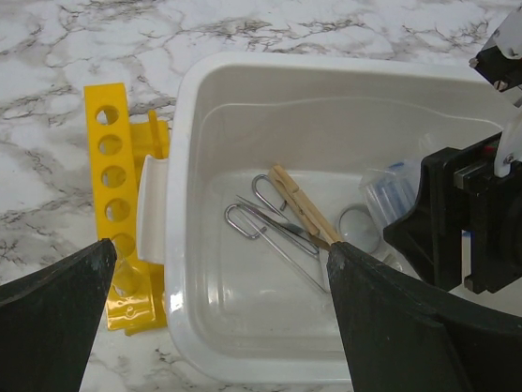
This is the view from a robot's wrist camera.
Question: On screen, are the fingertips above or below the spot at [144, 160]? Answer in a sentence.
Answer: The fingertips appear below the spot at [144, 160] in the frame.

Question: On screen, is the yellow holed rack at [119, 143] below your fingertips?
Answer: No.

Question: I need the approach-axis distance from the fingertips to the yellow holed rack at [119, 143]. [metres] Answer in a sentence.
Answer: Ignoring sideways offset, the yellow holed rack is ahead of the fingertips along the tool axis by 0.182 metres.

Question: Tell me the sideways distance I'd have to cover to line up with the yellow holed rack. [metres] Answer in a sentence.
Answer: The TCP must translate sideways to align with the yellow holed rack, by 0.104 metres left.

